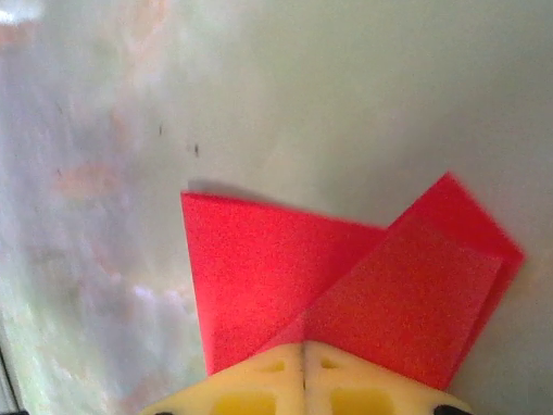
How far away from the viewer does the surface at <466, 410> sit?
approx. 62 mm
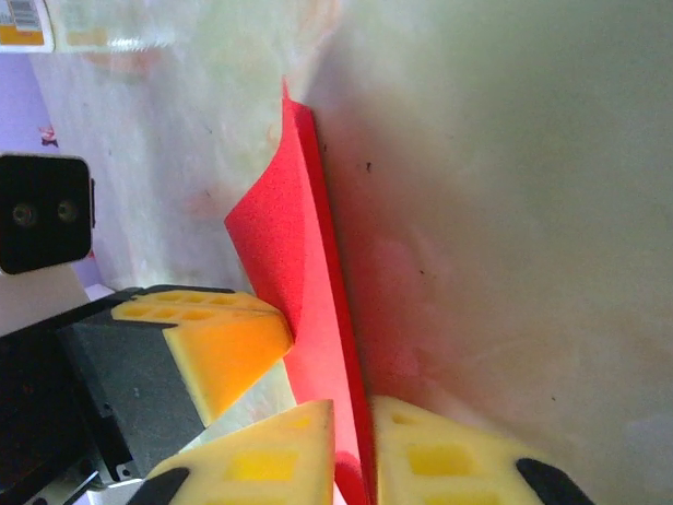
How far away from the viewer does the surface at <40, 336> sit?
approx. 146 mm
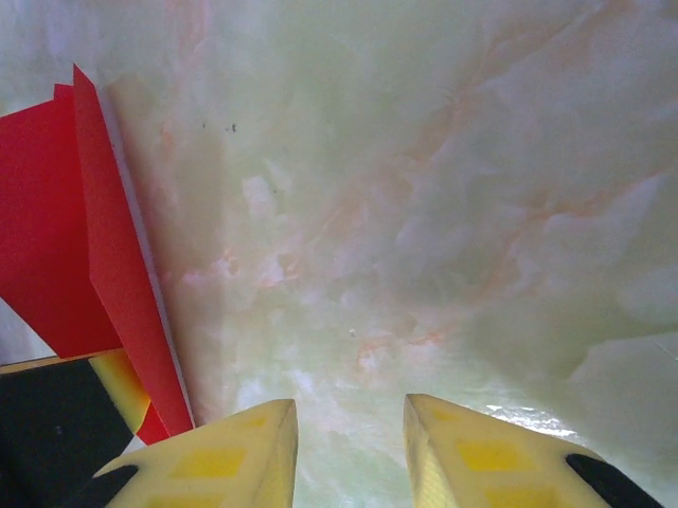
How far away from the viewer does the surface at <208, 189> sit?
approx. 157 mm
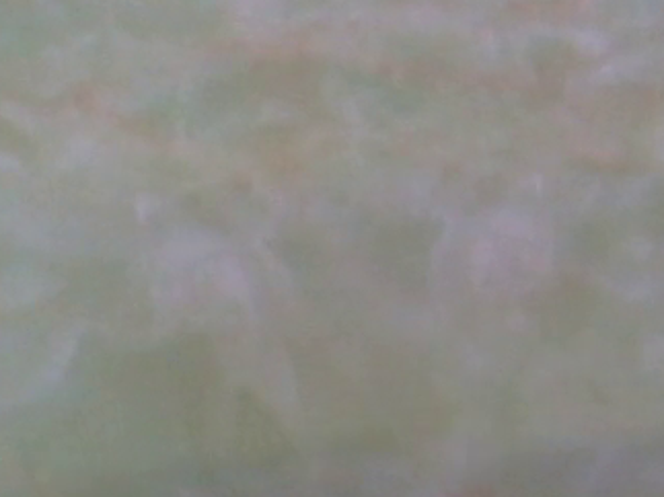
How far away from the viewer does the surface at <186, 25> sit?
approx. 270 mm
